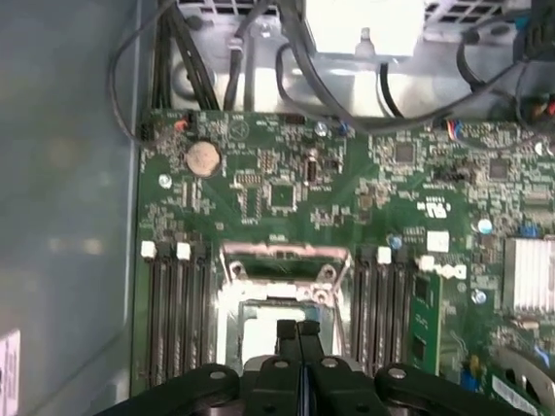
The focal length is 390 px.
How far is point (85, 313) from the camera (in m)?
0.180
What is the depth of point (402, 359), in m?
0.230
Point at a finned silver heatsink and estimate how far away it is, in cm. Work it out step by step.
Pixel: (545, 270)
Endpoints: (545, 239), (545, 311)
Span in pixels = 311 - 239 = 72 px
Real span ≈ 4.2 cm
Distance from the camera = focal length × real span / span in pixels = 390 × 4.2 / 72 = 22.8 cm
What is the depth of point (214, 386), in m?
0.099
